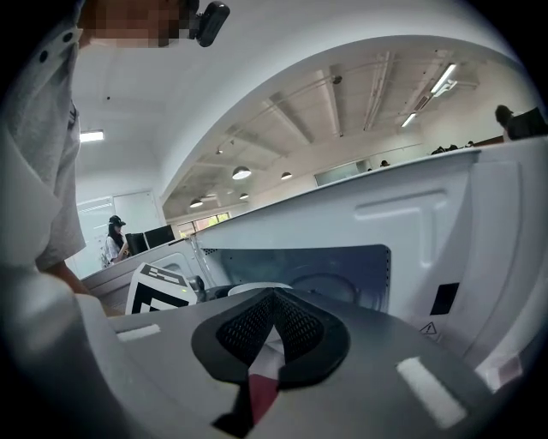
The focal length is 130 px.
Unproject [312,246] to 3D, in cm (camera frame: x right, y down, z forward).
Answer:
(2.2, 1.5, 7.5)

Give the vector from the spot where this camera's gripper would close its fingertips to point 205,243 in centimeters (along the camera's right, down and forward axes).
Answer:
(-11.1, -1.6, 9.6)

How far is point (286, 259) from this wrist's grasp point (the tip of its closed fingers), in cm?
31.1

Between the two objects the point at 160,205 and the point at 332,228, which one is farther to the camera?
the point at 160,205

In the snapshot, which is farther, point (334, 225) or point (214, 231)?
point (214, 231)

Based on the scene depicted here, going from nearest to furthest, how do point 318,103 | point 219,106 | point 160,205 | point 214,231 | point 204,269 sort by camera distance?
point 214,231, point 204,269, point 219,106, point 160,205, point 318,103

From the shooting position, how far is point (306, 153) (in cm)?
561.4

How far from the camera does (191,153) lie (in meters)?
1.560

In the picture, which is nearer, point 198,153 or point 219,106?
point 219,106

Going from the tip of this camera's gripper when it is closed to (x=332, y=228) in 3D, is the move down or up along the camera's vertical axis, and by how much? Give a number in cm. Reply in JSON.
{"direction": "up", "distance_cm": 4.9}

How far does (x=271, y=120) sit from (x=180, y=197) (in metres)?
4.853

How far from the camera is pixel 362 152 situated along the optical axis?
4.638m

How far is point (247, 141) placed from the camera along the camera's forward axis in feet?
12.640

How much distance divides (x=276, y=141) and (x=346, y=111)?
2809 mm

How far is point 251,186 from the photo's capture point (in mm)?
6451

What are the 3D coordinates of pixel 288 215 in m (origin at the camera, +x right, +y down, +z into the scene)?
(0.009, -0.003, 0.078)

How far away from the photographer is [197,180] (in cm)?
522.0

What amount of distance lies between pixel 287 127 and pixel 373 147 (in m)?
3.908

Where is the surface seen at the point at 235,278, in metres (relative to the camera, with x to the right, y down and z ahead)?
(-0.096, 0.140, 0.297)

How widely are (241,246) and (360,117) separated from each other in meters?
6.196

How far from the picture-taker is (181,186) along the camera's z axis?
4.932 metres

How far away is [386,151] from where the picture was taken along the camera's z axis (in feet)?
13.759

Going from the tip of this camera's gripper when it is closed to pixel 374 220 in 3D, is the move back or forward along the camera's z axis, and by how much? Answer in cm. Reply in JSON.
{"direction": "back", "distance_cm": 5.6}

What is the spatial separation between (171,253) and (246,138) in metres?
4.581

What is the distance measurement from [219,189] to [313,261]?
6.295 m

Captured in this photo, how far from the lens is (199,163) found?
384.4 cm

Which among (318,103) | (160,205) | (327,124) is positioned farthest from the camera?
(327,124)
